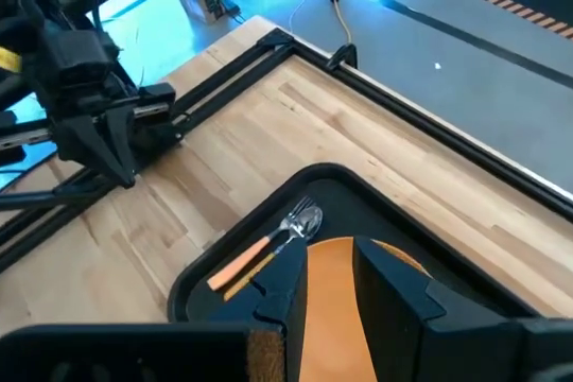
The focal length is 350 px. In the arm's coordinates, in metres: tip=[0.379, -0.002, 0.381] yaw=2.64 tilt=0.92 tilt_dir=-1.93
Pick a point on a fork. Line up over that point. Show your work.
Fork: pixel (231, 270)
Where the gripper would land: (365, 362)
Offset right in the image ~ -0.185 m
Offset up in the image ~ 0.125 m
Image right, in the arm's axes = (cos(yaw), sin(yaw)) = (cos(2.64), sin(2.64)) = (-0.877, 0.481)
Image up, in the arm's axes = (-sin(yaw), cos(yaw)) = (-0.481, -0.877)
Move = offset right * image right + offset up * image up = -0.185 * (-0.877, 0.481) + 0.125 * (-0.481, -0.877) = (0.102, -0.199) m
New position = tip + move = (0.379, -0.002) + (0.102, -0.199) = (0.481, -0.201) m
Length of the move = sqrt(0.102**2 + (-0.199)**2) = 0.224 m
Lined up already (within 0.02 m)? 0.224 >= 0.02, so no
